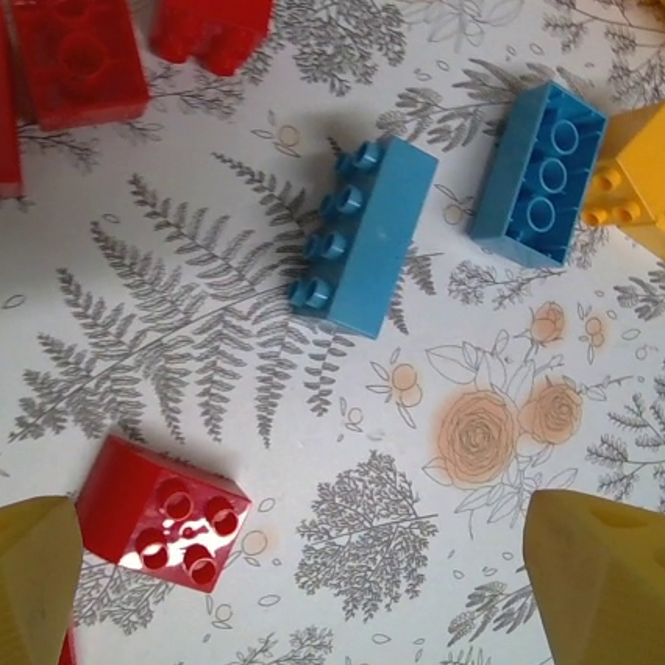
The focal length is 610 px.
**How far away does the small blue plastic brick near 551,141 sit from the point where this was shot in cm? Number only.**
23

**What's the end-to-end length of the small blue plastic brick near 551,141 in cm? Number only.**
7

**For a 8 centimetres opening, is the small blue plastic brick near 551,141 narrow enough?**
yes

